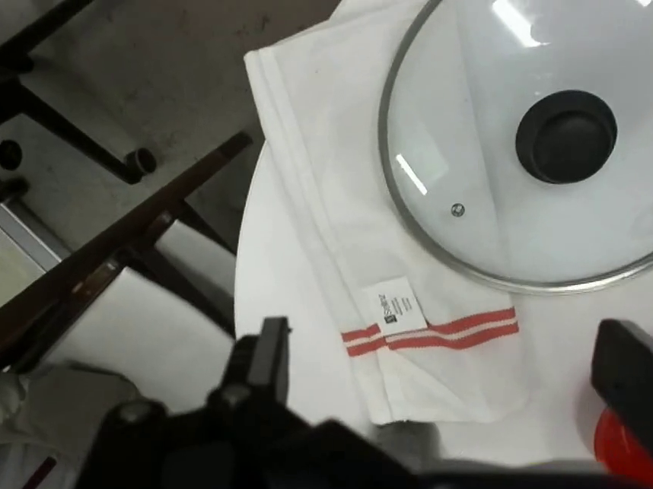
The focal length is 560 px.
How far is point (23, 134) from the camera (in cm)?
140.5
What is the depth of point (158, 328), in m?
0.77
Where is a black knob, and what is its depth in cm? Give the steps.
Location: (568, 124)
Opposite edges: (517, 137), (616, 137)
Size in the image = 616 − 517 = 99 px
Real size ≈ 5.7 cm
Distance = focal length × real size / size in the image = 560 × 5.7 / 99 = 32.2 cm
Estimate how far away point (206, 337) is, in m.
0.76
